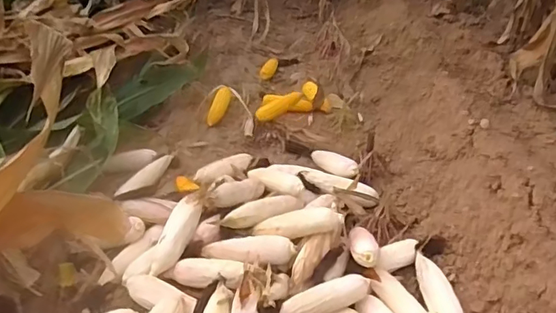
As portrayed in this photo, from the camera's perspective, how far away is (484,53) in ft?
6.33

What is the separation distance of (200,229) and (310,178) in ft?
1.14

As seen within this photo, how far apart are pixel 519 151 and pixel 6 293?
1275mm

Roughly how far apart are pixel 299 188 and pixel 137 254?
0.42m

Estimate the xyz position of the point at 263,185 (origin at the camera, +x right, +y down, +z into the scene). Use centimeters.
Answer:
(-3.8, 7.5, 128.2)

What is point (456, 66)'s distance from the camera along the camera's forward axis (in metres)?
1.85

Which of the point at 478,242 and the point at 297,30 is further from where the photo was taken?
the point at 297,30

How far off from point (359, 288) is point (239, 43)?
1.52 metres

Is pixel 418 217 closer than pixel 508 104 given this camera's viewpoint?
Yes

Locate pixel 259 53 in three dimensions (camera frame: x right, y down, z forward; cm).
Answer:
(-8.3, -46.1, 222.4)

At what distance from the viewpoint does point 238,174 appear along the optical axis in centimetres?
137.6

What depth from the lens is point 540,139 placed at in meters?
1.44

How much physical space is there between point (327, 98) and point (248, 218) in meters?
0.74

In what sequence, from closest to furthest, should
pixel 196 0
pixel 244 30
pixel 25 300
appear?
pixel 25 300 → pixel 244 30 → pixel 196 0

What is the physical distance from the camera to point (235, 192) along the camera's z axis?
1176 mm

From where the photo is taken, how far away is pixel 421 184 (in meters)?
1.31

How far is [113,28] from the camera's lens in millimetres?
1598

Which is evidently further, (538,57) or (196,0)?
(196,0)

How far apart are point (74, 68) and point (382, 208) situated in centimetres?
97.5

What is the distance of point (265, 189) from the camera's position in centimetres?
127.7

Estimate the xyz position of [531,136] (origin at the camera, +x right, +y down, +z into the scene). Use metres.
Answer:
(0.736, -0.058, 1.451)

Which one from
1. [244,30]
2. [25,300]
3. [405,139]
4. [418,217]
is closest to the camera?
[25,300]

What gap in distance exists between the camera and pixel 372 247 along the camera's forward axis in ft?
3.37
